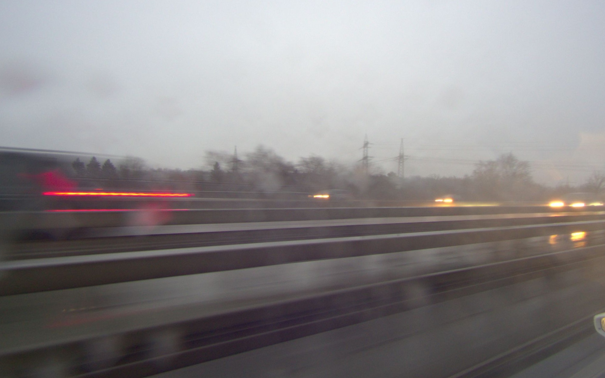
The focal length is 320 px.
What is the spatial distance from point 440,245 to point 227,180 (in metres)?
3.81

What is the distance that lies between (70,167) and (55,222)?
105 inches

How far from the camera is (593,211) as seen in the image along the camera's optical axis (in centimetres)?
1015

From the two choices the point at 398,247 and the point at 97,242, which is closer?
the point at 398,247

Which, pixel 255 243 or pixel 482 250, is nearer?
pixel 255 243

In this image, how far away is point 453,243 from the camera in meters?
3.70

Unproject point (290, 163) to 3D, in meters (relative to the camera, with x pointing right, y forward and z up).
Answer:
(-1.65, 43.16, 3.32)

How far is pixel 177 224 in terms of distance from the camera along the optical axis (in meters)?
3.39

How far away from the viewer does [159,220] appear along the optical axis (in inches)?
129

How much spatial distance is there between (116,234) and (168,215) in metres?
0.62

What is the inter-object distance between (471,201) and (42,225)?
6422mm

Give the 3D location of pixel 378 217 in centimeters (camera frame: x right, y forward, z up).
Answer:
(124, 519, -44)

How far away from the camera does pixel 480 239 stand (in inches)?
155

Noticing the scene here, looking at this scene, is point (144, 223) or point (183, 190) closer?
point (144, 223)

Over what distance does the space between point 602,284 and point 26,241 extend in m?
7.70

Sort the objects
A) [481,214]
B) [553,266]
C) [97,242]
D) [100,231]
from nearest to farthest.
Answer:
[100,231] < [97,242] < [553,266] < [481,214]

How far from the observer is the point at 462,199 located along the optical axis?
594 cm

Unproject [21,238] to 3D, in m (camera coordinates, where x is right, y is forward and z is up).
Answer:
(-2.65, 2.99, -0.45)

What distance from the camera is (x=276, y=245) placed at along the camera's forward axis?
4.42 m

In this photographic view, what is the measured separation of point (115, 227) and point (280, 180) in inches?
1425

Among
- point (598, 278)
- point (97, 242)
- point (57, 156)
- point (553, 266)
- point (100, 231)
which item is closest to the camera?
point (100, 231)

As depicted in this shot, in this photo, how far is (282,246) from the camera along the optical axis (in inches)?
178

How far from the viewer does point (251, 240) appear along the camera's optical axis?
4.16 meters
